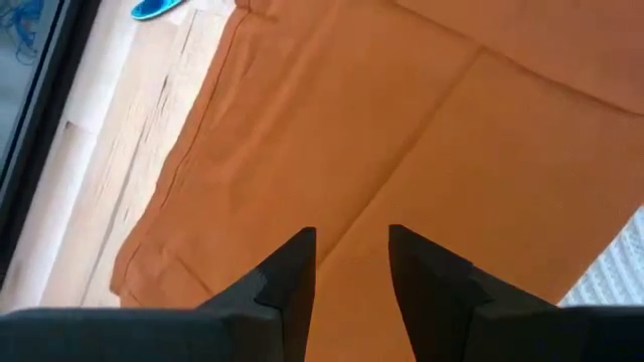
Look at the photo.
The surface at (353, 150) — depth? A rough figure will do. 7 in.
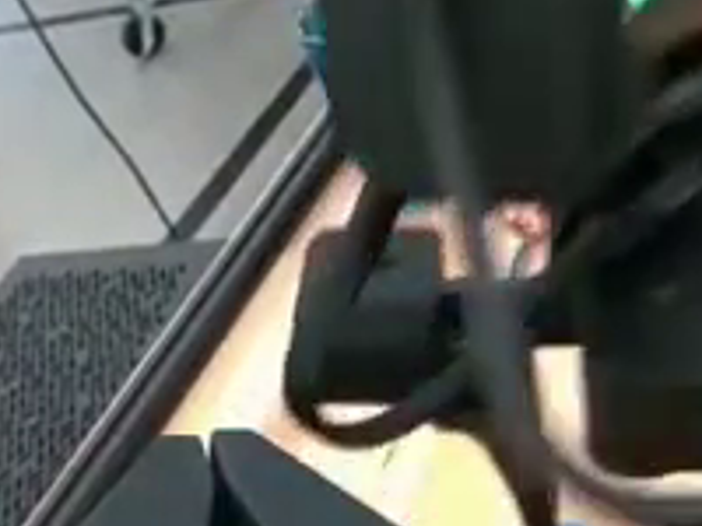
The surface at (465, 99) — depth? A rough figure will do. 8 in.
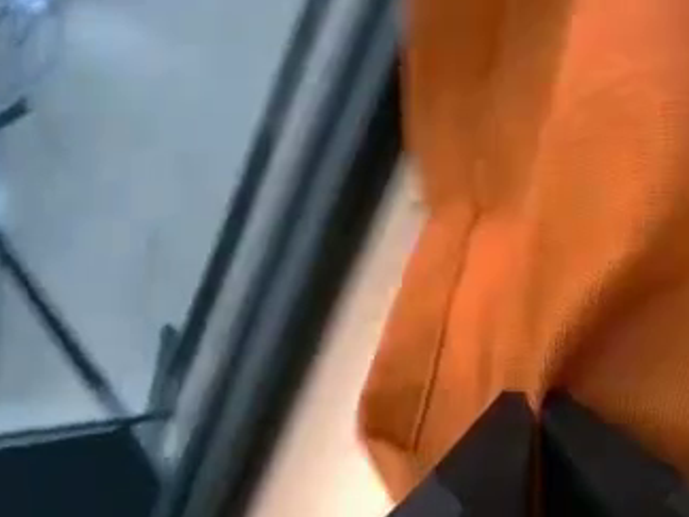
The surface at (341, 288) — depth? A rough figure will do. 8 in.
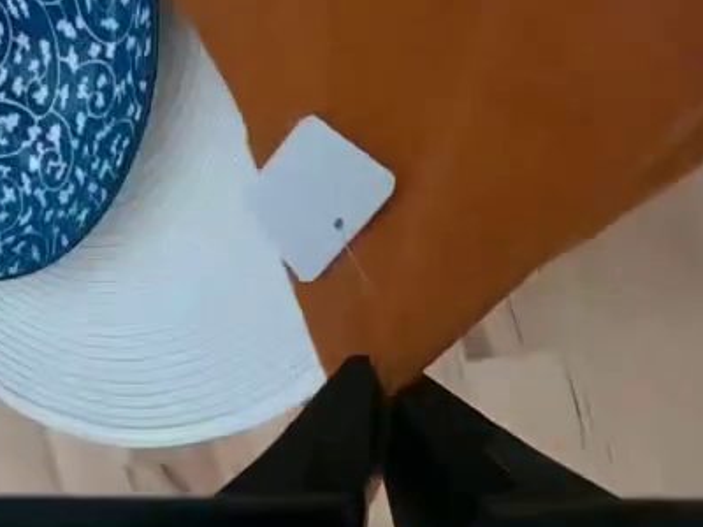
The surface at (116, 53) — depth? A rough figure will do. 9 in.
